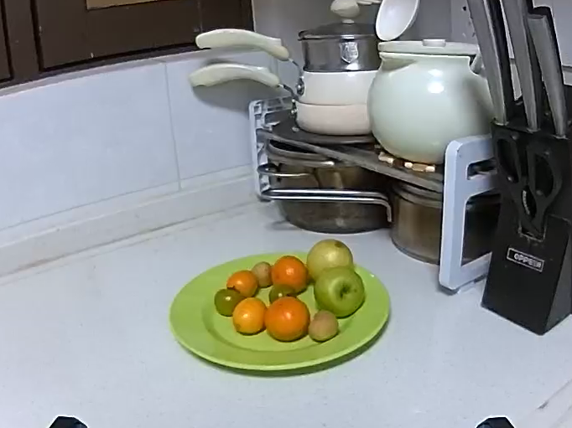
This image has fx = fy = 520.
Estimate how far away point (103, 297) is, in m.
0.591
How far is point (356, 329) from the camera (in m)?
0.477
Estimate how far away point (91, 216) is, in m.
0.714
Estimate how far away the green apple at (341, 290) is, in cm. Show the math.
Actual size ≈ 5.0 cm
Endpoints: (316, 303), (362, 280)
Size in pixels = sqrt((362 - 316)^2 + (303 - 280)^2) = 51 px
Depth = focal length * actual size / size in pixels = 520 * 5.0 / 51 = 51.0 cm
